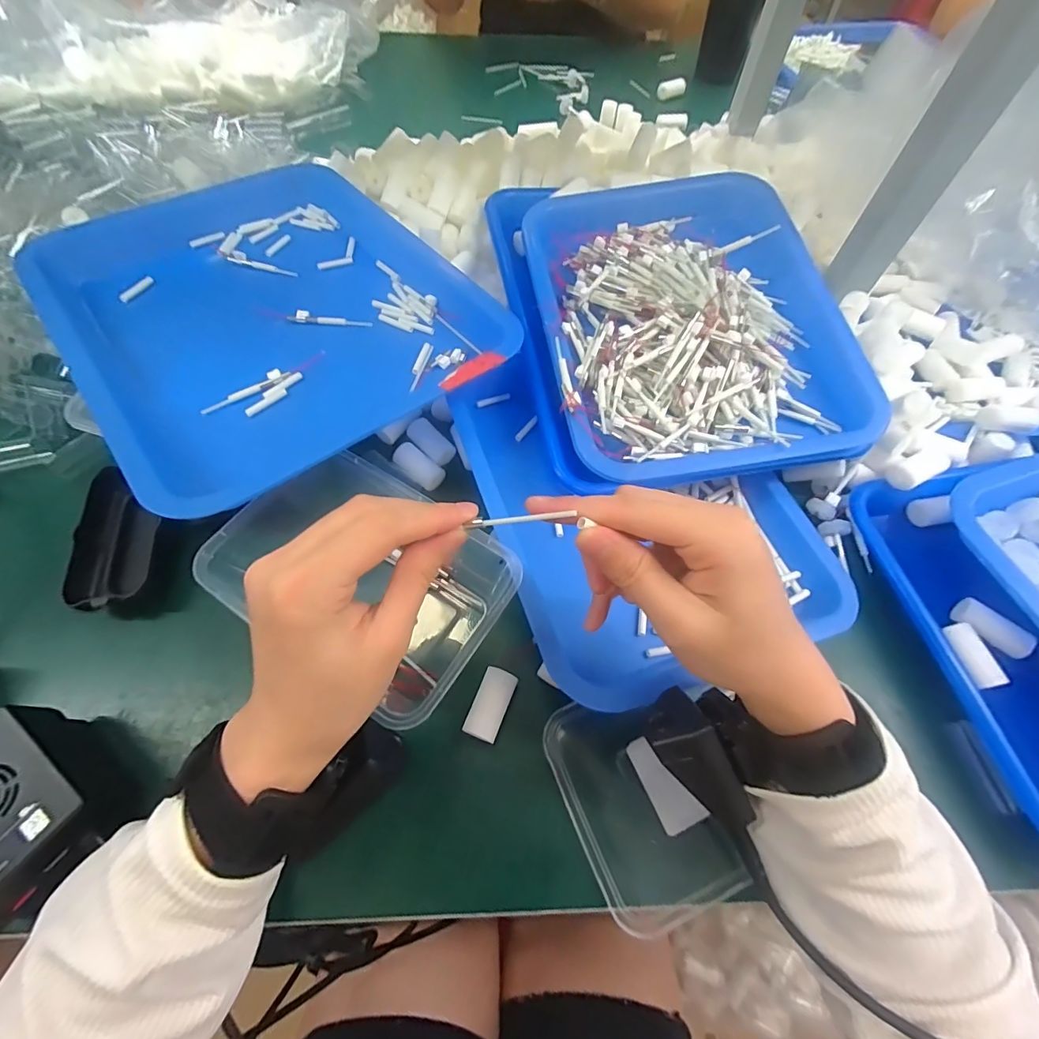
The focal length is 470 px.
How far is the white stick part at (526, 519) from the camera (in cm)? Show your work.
Edge pixels: (469, 523), (578, 517)
Physical span ≈ 4.7 cm
Span in pixels = √((578 - 469)² + (523 - 517)²) = 109 px
Depth = focal length × physical span / span in pixels = 470 × 4.7 / 109 = 20.3 cm
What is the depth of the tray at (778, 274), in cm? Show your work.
Edge pixels: (566, 422), (876, 376)
Physical span ≈ 24.5 cm
Span in pixels = √((876 - 566)² + (422 - 376)²) = 313 px
Depth = focal length × physical span / span in pixels = 470 × 24.5 / 313 = 36.8 cm
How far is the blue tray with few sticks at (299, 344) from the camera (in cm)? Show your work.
Edge pixels: (136, 500), (500, 305)
Physical span ≈ 32.6 cm
Span in pixels = √((500 - 136)² + (500 - 305)²) = 413 px
Depth = focal length × physical span / span in pixels = 470 × 32.6 / 413 = 37.1 cm
